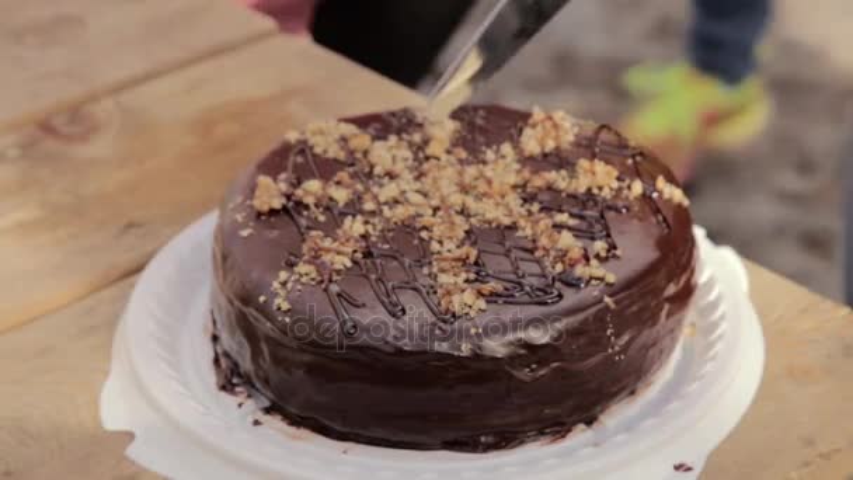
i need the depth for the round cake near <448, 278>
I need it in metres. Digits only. 0.871
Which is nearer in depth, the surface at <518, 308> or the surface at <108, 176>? surface at <518, 308>
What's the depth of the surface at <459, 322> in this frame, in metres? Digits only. 0.850
